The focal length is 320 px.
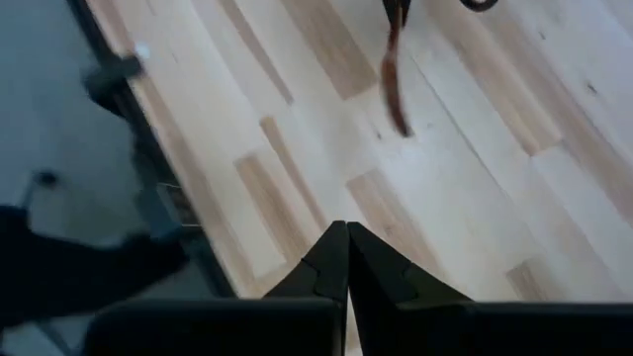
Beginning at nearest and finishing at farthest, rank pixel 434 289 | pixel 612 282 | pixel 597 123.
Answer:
pixel 434 289 < pixel 612 282 < pixel 597 123

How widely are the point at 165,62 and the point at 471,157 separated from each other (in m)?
0.337

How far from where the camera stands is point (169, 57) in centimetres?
34.6

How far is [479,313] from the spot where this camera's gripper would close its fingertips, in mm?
75

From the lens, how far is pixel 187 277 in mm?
316

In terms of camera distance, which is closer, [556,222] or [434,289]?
[434,289]

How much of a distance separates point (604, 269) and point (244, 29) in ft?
1.434

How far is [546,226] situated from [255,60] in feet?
1.118

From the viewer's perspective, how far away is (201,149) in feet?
1.079

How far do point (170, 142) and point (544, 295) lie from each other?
39.6cm

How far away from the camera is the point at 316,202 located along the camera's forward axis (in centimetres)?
31.9

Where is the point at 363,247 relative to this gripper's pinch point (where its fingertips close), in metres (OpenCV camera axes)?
(0.001, -0.001, -0.027)

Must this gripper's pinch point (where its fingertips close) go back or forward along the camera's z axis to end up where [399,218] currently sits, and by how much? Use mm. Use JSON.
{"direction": "forward", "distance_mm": 207}

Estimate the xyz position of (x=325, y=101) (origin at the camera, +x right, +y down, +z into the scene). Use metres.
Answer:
(0.009, -0.082, 0.337)

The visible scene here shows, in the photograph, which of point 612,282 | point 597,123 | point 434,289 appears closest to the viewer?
point 434,289

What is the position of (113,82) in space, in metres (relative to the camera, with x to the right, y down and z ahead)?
(-0.213, -0.102, 0.334)

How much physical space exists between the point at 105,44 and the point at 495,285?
0.474 meters

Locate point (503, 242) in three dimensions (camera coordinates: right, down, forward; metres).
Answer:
(0.182, 0.061, 0.311)

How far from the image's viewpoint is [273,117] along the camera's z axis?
33.4 cm

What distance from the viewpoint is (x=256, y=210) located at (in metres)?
0.318

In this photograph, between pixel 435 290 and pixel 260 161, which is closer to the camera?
pixel 435 290

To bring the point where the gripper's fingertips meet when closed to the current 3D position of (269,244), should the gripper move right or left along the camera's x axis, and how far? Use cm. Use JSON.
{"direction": "left", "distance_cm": 5.7}

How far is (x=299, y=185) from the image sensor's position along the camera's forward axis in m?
0.322

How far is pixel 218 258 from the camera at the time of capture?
12.25 inches

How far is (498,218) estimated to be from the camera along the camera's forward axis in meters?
0.315

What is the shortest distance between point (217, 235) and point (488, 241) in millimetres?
264

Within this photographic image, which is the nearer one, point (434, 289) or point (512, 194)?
point (434, 289)
